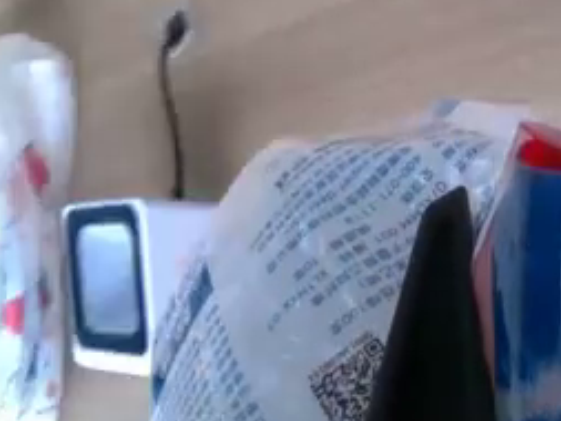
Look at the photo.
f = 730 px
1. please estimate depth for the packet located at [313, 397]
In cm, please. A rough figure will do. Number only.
11
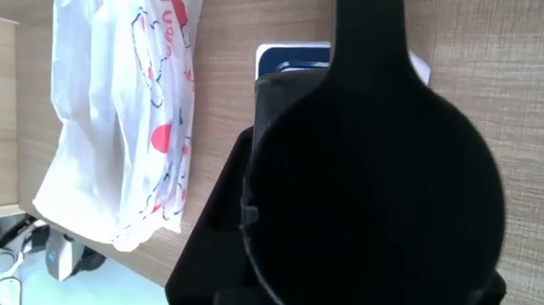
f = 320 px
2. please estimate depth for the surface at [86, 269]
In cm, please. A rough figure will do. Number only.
167
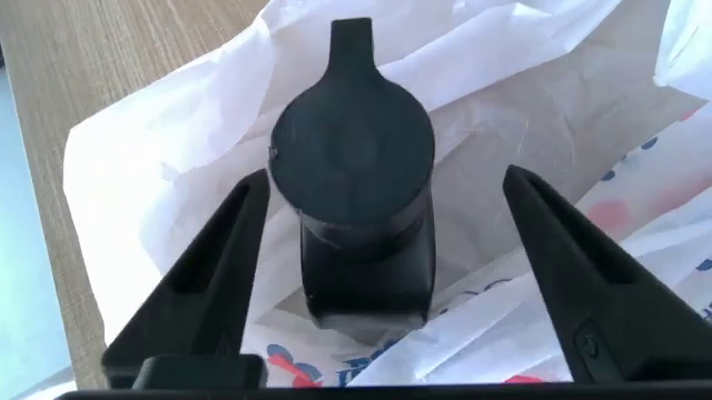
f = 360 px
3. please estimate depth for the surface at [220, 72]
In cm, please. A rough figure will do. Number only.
19
